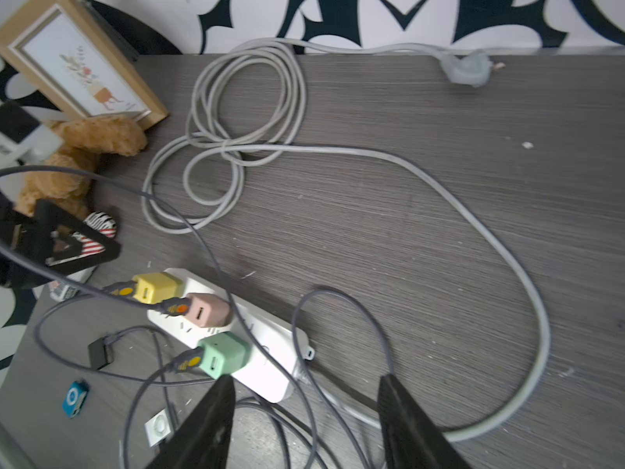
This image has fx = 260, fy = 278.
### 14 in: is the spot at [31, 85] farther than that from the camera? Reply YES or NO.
YES

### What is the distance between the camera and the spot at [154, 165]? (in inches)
roughly 17.8 in

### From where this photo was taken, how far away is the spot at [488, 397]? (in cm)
roughly 24.5 cm

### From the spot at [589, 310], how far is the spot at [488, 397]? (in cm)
roughly 11.6 cm

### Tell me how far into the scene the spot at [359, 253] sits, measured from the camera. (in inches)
roughly 12.5 in

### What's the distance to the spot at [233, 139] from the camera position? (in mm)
roughly 388 mm

